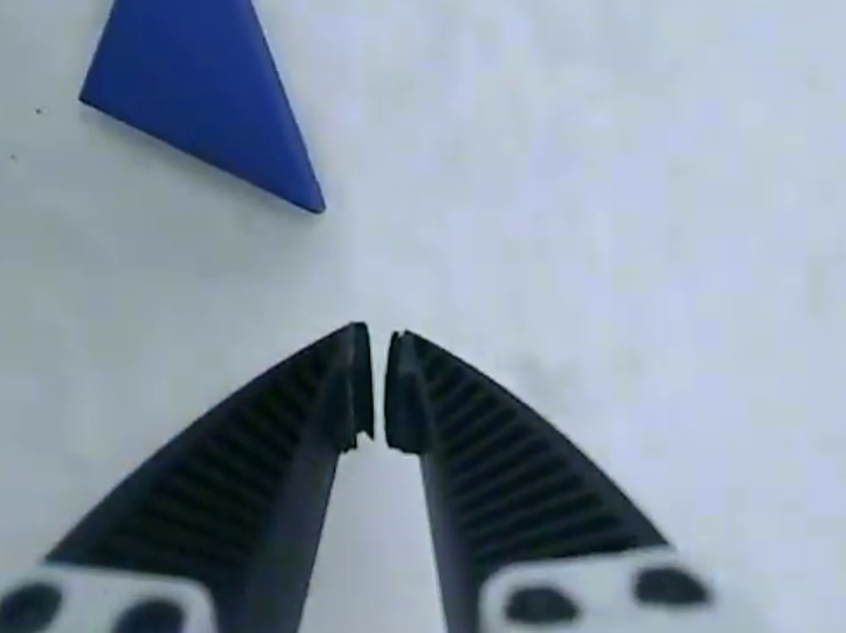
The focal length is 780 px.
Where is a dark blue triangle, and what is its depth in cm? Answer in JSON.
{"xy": [191, 45], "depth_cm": 13.4}
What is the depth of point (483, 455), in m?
0.099
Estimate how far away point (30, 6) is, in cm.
14.1
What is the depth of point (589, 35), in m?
0.138
